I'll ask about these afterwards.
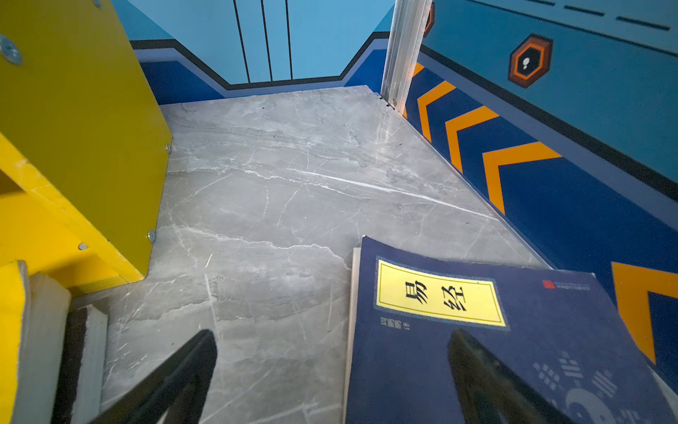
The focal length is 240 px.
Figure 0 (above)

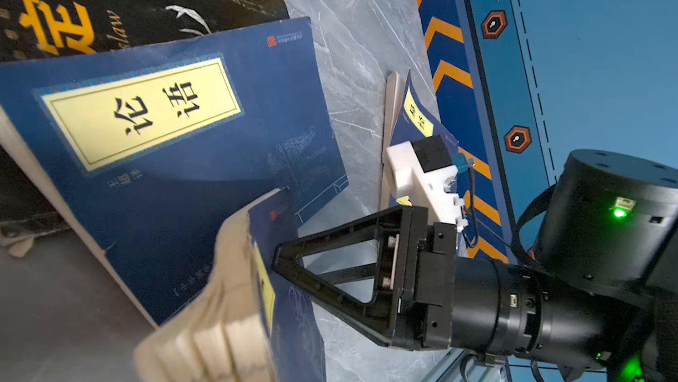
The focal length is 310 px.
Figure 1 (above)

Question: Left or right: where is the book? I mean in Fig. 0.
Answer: right

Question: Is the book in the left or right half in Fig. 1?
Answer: left

